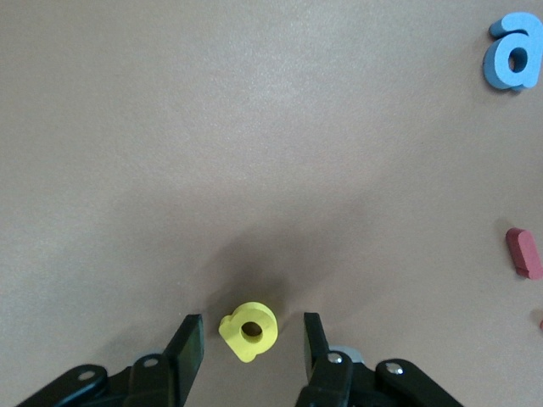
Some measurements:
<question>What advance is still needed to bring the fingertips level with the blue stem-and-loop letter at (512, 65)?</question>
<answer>Around 0.4 inches.</answer>
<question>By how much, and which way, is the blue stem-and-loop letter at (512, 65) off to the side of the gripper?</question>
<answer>5.1 inches right.</answer>
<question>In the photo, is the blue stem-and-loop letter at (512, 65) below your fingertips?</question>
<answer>No.</answer>
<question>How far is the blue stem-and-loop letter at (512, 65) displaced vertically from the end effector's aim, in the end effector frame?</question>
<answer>5.2 inches up.</answer>
